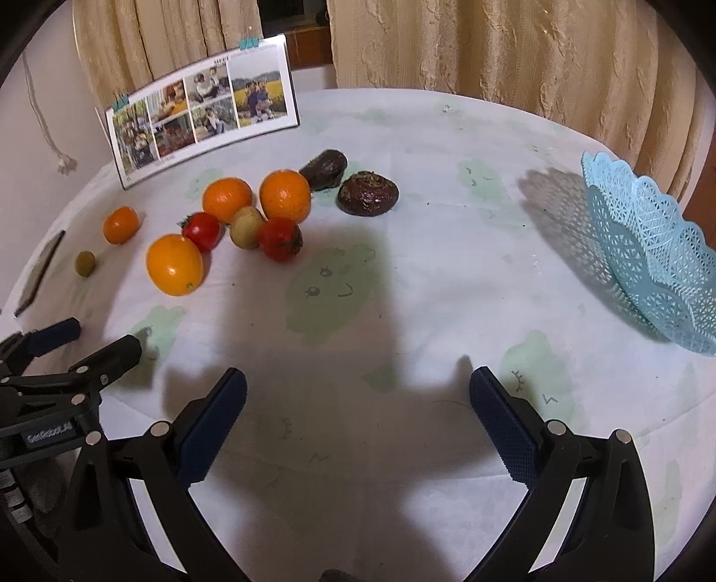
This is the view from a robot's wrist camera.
measured depth of pixel x=201, y=373:
0.12 metres
range to pixel x=384, y=427:
0.10 metres
dist pixel x=384, y=427 to pixel x=196, y=339:
0.11 metres
